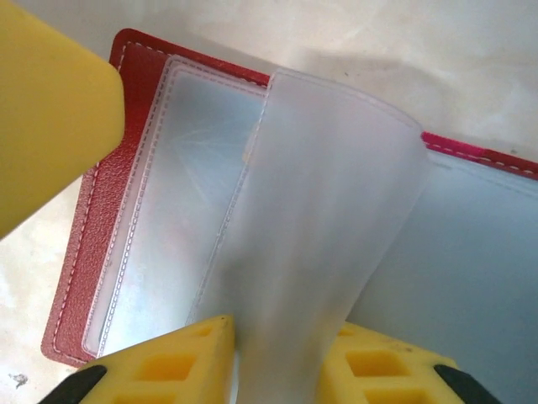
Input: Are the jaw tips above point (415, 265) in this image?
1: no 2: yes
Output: 1: no
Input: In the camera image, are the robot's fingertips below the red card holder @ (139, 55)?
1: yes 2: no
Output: 1: yes
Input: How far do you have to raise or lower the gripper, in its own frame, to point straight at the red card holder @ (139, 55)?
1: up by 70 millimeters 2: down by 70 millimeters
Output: 1: up by 70 millimeters
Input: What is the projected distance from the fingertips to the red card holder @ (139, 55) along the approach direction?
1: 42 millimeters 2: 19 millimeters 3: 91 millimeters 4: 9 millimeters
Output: 1: 42 millimeters
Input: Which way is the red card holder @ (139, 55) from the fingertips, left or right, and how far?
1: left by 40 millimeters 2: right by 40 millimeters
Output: 1: left by 40 millimeters
